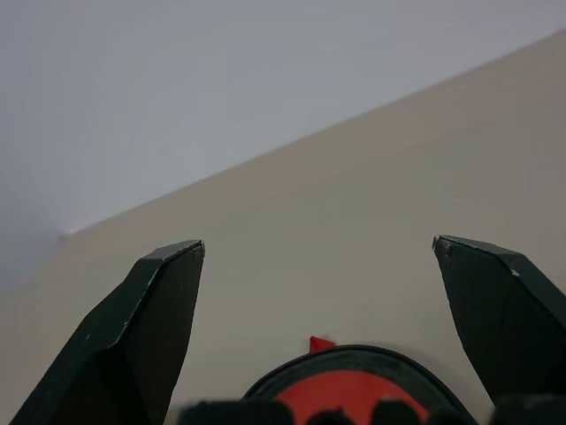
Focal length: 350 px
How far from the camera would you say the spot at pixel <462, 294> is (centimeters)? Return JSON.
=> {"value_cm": 8.7}
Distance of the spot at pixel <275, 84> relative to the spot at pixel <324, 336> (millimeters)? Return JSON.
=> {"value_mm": 452}
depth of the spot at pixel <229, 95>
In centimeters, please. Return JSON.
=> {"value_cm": 61.1}
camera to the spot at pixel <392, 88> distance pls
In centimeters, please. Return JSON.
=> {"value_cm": 57.5}
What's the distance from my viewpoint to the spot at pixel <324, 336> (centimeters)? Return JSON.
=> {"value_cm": 26.6}
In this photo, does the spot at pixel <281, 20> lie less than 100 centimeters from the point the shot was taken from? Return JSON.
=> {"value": true}
